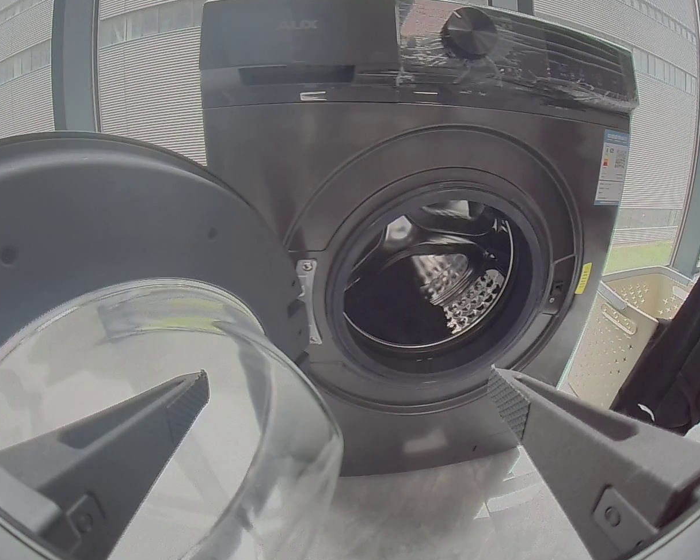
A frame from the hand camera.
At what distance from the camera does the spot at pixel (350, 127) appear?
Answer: 0.286 meters
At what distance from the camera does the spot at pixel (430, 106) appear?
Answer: 0.278 meters
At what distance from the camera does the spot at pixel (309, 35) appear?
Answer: 0.232 meters
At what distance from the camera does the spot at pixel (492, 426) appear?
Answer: 0.568 meters
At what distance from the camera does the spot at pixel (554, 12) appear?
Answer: 0.686 meters
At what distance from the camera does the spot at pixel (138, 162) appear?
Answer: 0.137 meters
